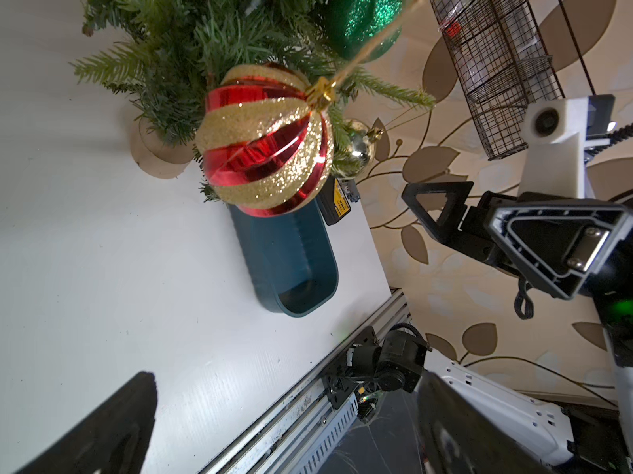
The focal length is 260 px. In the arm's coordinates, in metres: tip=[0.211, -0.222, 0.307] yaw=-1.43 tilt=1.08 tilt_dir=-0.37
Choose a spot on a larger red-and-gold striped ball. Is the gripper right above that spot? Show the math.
Larger red-and-gold striped ball: at (263, 137)
Where the gripper would land: (109, 368)
Offset right in the image ≈ -0.019 m, after correcting for the viewing angle (in raw pixels, the point is right of the landing spot)
Offset up in the image ≈ 0.093 m
Image right, in the arm's axes = (cos(yaw), sin(yaw)) = (cos(-1.43), sin(-1.43)) = (0.140, -0.990)
Image up, in the arm's axes = (-sin(yaw), cos(yaw)) = (0.990, 0.140)
Move = offset right × image right + offset up × image up = -0.019 × (0.140, -0.990) + 0.093 × (0.990, 0.140) = (0.089, 0.032) m
New position = tip + move = (0.211, -0.222) + (0.089, 0.032) = (0.300, -0.190) m
Length of the move = √(0.089² + 0.032²) = 0.095 m
Lined up (within 0.02 m)? 0.095 ≥ 0.02, so no
